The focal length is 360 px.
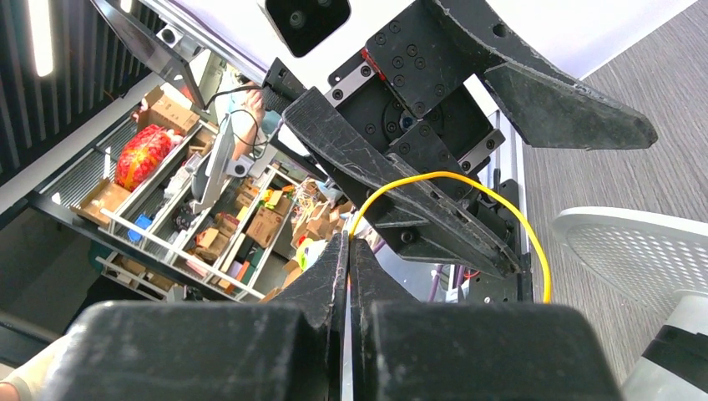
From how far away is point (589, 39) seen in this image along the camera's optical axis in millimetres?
544

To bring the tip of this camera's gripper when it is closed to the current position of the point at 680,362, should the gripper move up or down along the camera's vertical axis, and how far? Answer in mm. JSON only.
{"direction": "down", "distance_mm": 43}

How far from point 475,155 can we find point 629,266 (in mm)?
92

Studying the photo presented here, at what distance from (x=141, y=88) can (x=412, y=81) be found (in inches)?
184.85

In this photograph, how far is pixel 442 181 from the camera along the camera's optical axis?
0.198 m

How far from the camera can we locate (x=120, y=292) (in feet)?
12.498

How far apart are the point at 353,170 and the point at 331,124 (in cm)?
2.5

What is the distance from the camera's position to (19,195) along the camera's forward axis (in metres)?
3.122

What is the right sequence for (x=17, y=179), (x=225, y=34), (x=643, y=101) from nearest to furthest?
(x=643, y=101) < (x=225, y=34) < (x=17, y=179)

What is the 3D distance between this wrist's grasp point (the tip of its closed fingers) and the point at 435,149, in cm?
7.8

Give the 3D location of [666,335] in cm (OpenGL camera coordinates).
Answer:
(13.0, -5.6, -15.0)

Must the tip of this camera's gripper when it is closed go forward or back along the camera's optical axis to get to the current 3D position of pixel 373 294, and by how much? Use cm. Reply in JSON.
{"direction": "back", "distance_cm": 6.5}

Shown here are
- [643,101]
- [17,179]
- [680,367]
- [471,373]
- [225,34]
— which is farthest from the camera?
[17,179]

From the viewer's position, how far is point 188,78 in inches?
24.88

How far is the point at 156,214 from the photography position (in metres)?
3.466

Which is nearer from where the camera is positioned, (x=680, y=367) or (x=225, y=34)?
(x=680, y=367)

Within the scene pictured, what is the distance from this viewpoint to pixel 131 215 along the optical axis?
3.360 m

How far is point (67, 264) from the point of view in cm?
357.2

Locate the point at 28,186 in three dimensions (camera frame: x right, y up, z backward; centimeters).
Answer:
(-291.1, 13.5, -317.7)

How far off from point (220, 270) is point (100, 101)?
2.178 meters

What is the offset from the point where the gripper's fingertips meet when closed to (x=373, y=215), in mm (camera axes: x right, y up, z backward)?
(12, 10, -38)

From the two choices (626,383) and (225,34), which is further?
(225,34)

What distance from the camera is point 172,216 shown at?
11.688 ft

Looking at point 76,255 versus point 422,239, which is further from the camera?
point 76,255

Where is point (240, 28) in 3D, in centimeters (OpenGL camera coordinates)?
(-21.5, 32.3, -66.9)

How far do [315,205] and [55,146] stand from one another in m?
2.541

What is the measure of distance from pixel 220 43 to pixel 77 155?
3.752 meters
